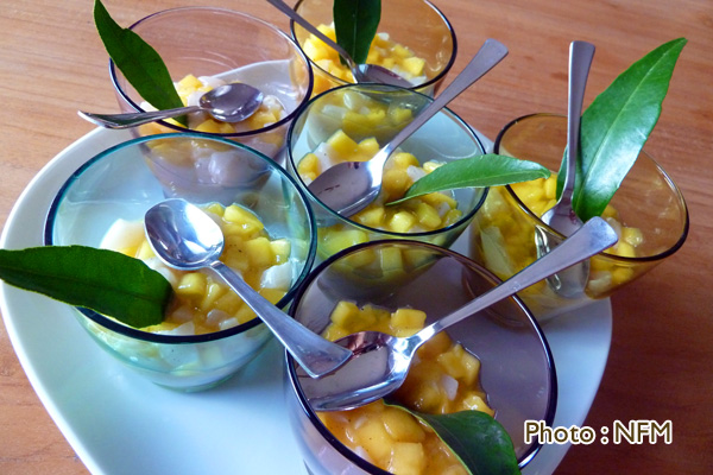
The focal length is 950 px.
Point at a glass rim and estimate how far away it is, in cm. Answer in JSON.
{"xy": [202, 336], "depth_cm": 30.0}
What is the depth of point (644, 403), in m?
0.400
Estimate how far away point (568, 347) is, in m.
0.388
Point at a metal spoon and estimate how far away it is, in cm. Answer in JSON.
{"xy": [398, 353], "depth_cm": 32.7}
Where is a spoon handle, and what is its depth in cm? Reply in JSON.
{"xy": [535, 271], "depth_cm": 32.3}
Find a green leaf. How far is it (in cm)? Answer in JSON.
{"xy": [620, 126], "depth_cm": 39.1}
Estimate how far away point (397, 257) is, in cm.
34.5
